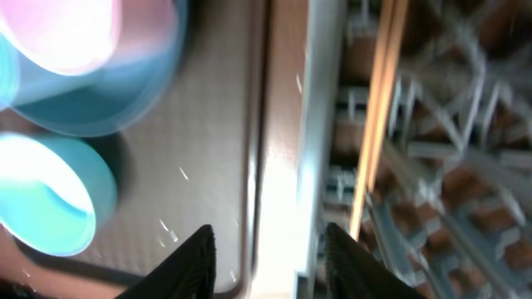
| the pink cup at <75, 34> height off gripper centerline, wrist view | Up 67 mm |
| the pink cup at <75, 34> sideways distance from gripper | Left 101 mm |
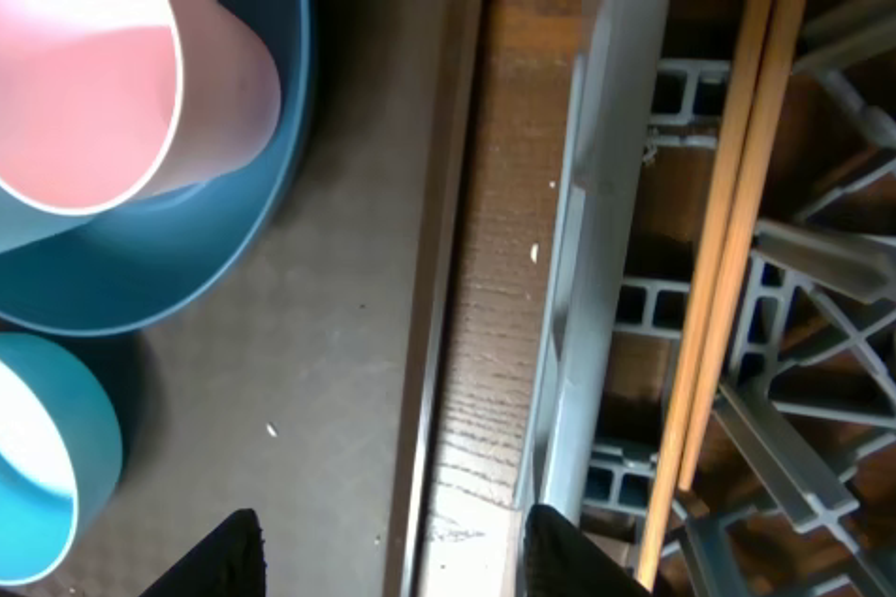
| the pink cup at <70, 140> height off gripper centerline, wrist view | Up 49 mm |
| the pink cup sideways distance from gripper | Left 94 mm |
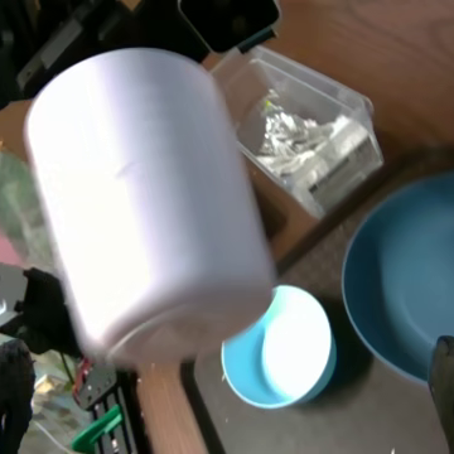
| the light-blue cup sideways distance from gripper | Right 59 mm |
